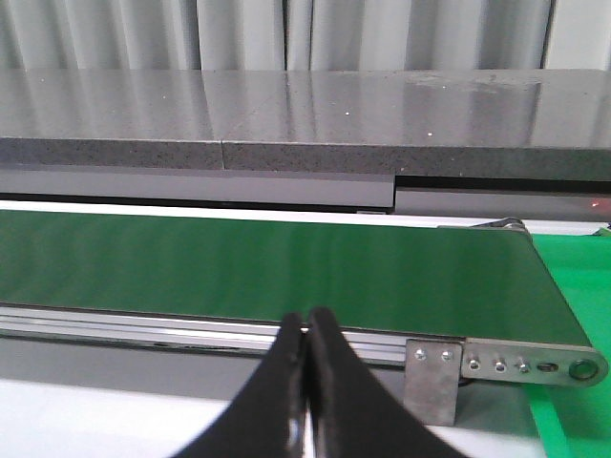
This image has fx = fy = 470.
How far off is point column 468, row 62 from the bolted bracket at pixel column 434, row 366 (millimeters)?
1003 mm.

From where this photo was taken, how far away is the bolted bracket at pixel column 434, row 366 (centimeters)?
29.8 cm.

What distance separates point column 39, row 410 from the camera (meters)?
0.338 m.

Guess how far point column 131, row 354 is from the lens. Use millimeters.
389 mm.

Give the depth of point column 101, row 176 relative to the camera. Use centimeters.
65.7 cm.

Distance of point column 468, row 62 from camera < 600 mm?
No.

